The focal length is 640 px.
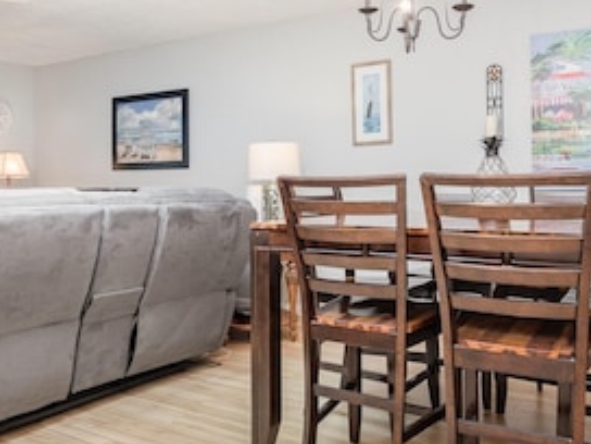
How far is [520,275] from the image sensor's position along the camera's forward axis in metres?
1.66

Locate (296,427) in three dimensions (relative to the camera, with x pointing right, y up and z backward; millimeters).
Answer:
(9, -845, -2772)

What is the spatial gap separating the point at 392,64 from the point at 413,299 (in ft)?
8.43

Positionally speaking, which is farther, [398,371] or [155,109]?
[155,109]

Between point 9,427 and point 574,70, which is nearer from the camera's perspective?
point 9,427

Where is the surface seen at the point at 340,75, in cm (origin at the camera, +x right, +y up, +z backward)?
(34, 112, -475)

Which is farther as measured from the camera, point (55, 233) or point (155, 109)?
point (155, 109)

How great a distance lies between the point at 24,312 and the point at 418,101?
9.52 feet

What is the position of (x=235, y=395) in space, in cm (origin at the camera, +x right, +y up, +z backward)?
(-28, -81, -317)

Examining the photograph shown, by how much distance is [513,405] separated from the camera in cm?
293

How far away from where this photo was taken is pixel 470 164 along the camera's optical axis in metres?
4.20

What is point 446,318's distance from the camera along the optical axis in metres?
1.81

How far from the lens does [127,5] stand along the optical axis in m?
4.59

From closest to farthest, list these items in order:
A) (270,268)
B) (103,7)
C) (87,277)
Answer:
(270,268) → (87,277) → (103,7)

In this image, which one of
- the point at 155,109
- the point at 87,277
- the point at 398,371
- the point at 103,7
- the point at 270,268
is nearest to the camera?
the point at 398,371

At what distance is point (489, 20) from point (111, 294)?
2898mm

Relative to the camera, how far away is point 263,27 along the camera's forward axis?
5145 millimetres

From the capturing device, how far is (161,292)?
318 cm

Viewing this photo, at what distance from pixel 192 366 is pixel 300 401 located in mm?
822

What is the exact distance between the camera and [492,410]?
9.24 feet

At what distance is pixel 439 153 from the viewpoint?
4.34 metres

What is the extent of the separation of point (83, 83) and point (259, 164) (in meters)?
2.85

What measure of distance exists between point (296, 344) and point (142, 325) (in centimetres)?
118
